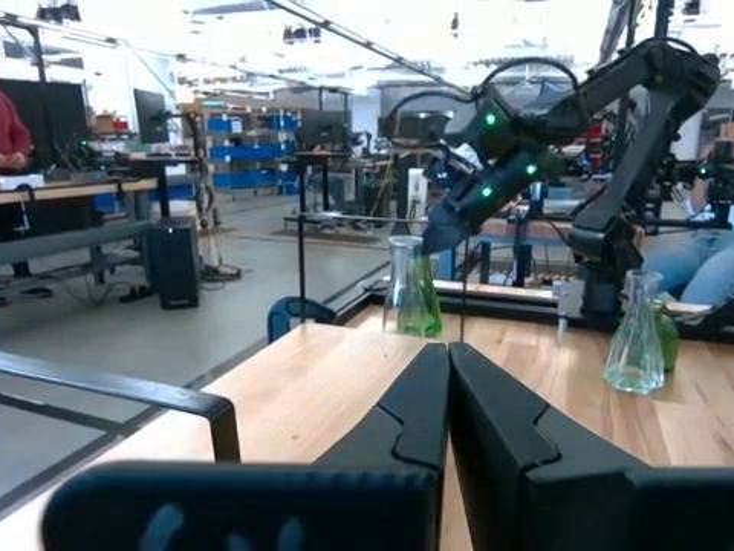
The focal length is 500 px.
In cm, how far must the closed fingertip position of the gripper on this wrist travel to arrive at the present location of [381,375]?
37.9

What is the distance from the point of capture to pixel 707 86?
63.6 cm

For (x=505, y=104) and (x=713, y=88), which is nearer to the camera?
(x=505, y=104)

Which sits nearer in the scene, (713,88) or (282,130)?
(713,88)

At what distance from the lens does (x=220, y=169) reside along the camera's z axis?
536.2cm

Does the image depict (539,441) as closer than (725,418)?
Yes

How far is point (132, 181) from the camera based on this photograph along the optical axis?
361.8cm

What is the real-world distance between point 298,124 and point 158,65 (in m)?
1.46

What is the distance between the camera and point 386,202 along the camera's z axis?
513.1 cm

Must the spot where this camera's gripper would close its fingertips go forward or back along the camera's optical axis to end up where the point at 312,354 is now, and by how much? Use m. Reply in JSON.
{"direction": "forward", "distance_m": 0.425}

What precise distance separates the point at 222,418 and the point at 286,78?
17.670 feet

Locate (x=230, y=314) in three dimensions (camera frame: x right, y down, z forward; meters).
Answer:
(-0.924, 0.266, 3.455)

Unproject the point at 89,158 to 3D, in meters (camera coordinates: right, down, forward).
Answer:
(-1.963, -0.830, 3.671)

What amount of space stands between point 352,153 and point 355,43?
3.442ft

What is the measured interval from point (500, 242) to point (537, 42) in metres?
3.63

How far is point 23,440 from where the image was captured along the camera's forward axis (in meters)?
2.05

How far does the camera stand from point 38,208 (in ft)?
11.19

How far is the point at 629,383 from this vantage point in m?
0.53

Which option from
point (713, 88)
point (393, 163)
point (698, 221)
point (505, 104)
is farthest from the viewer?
point (393, 163)

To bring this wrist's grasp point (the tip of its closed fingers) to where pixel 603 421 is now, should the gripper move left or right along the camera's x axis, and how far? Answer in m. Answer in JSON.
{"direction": "right", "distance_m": 0.215}

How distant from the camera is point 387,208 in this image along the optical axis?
5.13 m

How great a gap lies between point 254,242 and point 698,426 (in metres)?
5.15

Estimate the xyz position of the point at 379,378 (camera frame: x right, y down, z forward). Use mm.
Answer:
(13, 98, 472)

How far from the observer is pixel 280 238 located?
5.46 meters

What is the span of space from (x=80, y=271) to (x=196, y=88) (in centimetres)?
235.3

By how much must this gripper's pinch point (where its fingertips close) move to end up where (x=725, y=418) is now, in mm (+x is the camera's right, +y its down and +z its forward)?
(341, 124, 356)

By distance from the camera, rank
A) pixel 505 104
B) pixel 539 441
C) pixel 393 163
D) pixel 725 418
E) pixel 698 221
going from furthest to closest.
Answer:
pixel 393 163 > pixel 698 221 > pixel 505 104 > pixel 725 418 > pixel 539 441
